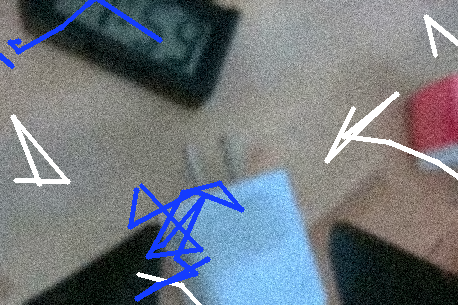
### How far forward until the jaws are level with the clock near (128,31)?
3.6cm

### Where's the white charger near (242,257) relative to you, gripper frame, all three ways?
0.4cm to the left, then 0.4cm down, then 0.1cm forward

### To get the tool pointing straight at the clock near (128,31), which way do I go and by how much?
4.0cm to the left, then 5.6cm up

